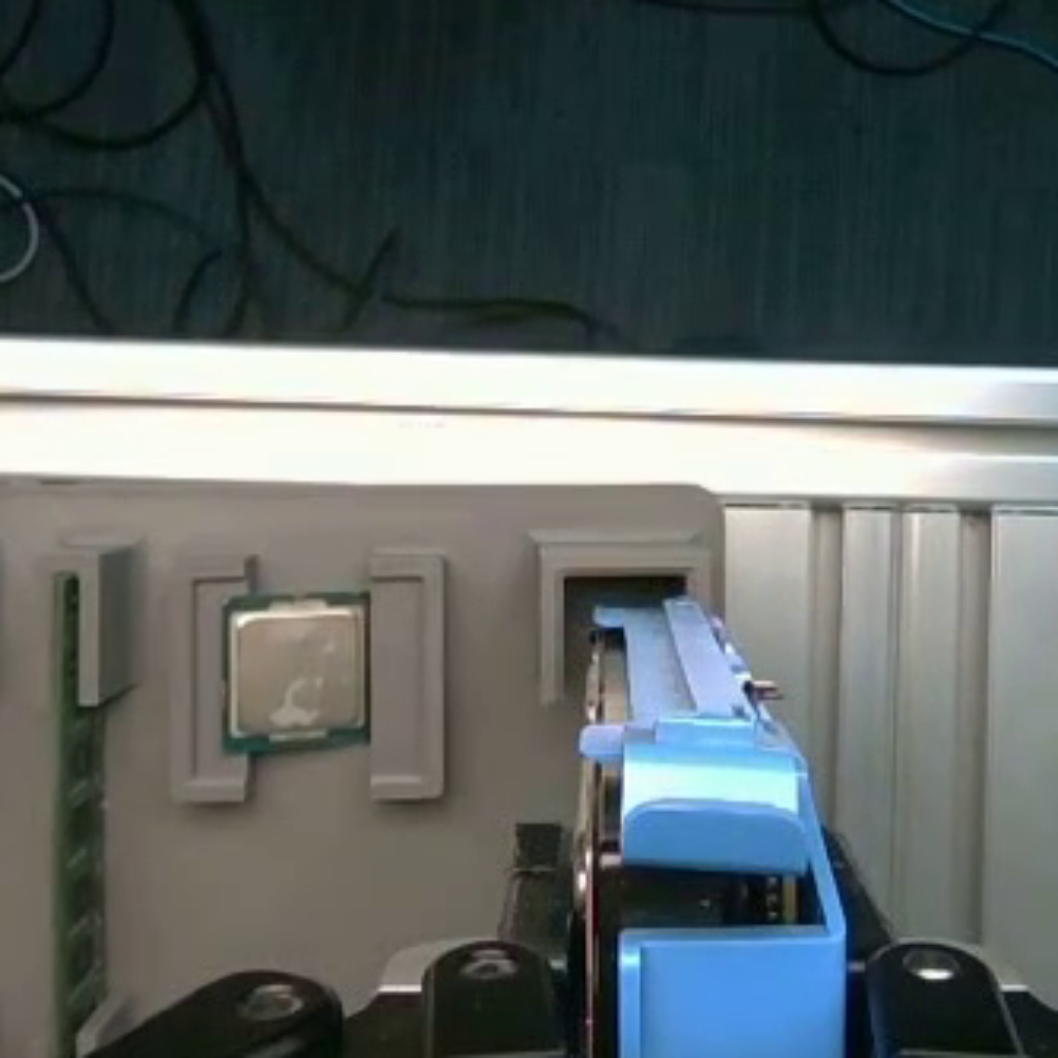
The real width of the small chip is roughly 3 cm.
Looking through the camera, the small chip is about 30 cm away.
